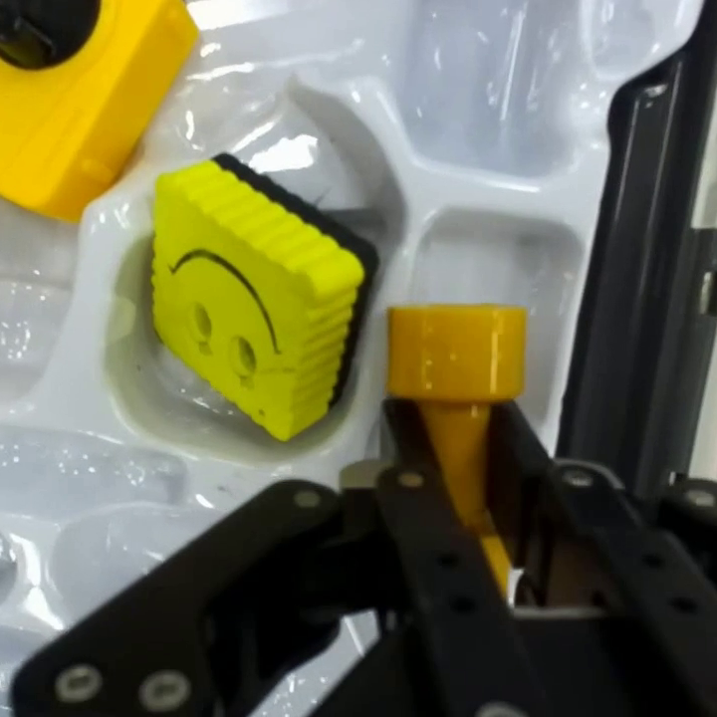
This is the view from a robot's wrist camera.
the bright yellow smiley block @ column 252, row 299 width (real) (inches): 2
the yellow tape measure @ column 54, row 110 distance to camera (inches): 6
